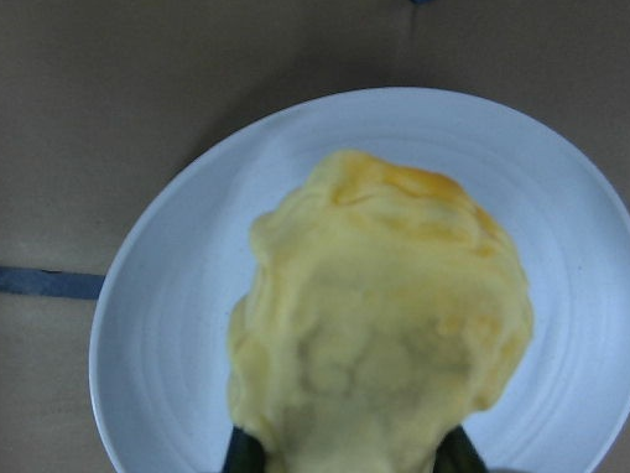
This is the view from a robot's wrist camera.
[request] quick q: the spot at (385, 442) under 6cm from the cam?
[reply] no
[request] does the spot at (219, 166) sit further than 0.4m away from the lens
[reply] no
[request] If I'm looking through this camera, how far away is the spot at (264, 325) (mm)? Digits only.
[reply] 134
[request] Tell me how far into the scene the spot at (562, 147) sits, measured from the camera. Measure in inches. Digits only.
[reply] 7.3
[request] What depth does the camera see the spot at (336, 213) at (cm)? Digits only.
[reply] 13.3
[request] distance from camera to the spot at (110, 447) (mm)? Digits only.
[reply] 194
